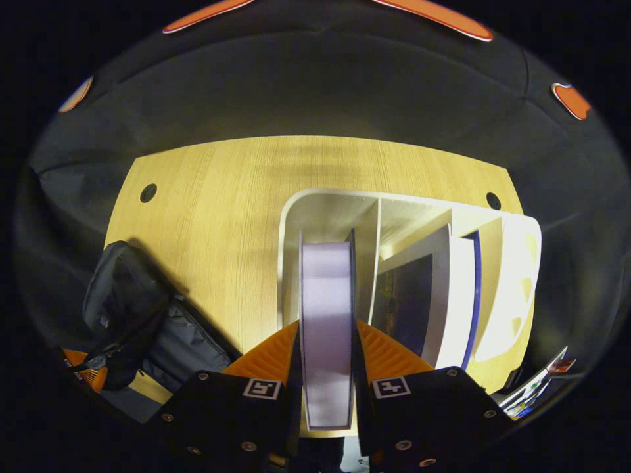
Locate a desk with one point. (Use NOT_FOUND if it's out of view.)
Answer:
[229, 197]
